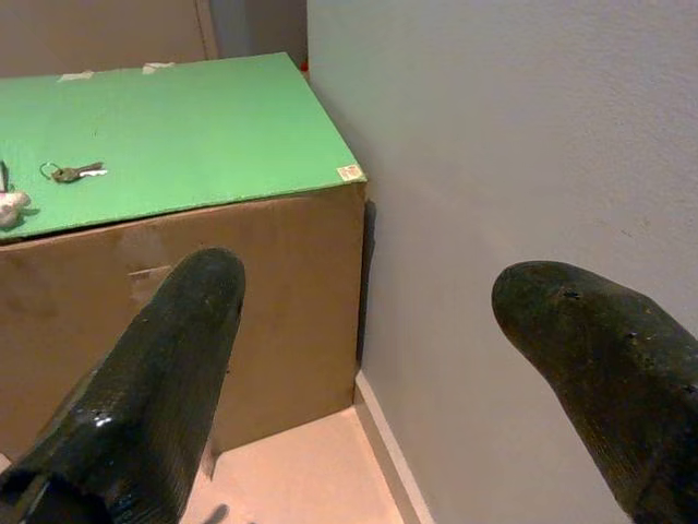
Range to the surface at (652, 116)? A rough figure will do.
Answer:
20 centimeters.
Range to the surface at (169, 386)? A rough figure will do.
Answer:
6 centimeters.
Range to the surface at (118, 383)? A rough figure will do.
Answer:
6 centimeters.
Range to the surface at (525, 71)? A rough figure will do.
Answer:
27 centimeters.
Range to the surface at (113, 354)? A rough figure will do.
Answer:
6 centimeters.
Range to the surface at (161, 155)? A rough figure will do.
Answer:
50 centimeters.
